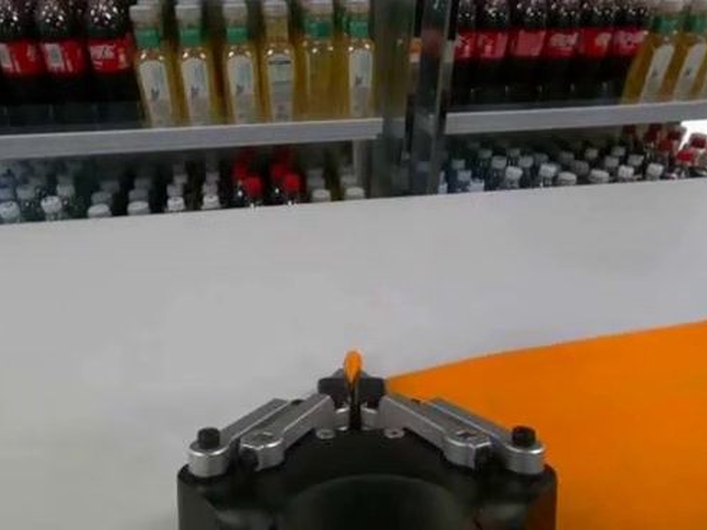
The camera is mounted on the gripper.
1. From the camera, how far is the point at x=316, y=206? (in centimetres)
Somewhere near 39.8 cm.
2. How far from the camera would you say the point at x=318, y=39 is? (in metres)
That's 0.837 m.
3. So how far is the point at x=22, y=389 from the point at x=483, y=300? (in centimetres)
Estimated: 25.7 cm.
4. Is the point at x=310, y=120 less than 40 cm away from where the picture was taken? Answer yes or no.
no
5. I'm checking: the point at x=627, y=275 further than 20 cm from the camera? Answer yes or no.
yes
